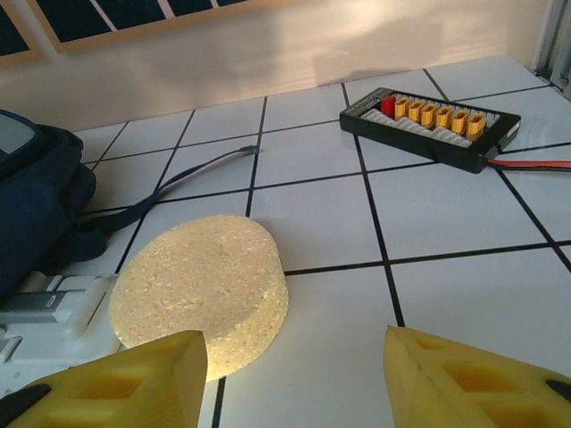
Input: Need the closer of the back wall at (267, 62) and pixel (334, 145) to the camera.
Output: pixel (334, 145)
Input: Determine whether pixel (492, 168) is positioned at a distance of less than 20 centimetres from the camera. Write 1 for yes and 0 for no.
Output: 0
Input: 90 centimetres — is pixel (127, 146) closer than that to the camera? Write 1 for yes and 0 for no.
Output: 1
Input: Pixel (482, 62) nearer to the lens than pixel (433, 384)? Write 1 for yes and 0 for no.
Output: 0
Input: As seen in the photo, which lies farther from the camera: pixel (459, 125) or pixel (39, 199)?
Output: pixel (459, 125)
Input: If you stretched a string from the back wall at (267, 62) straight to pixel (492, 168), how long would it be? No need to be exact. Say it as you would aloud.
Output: twenty-nine centimetres
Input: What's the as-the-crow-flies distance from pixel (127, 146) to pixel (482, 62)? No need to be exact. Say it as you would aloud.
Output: forty-four centimetres
